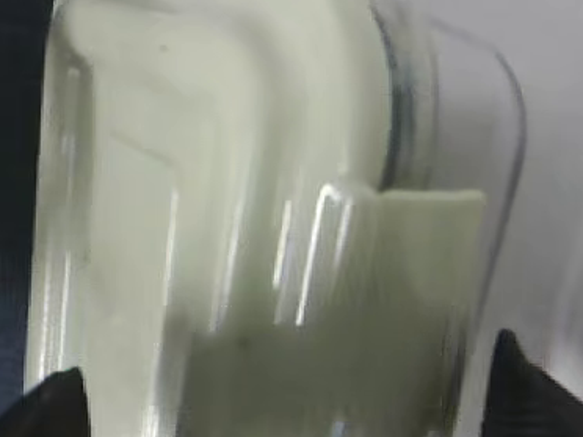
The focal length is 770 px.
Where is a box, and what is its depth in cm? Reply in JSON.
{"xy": [245, 265], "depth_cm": 10.9}
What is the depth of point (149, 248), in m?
0.134
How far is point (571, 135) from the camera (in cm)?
13.4
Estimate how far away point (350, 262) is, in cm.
10.1
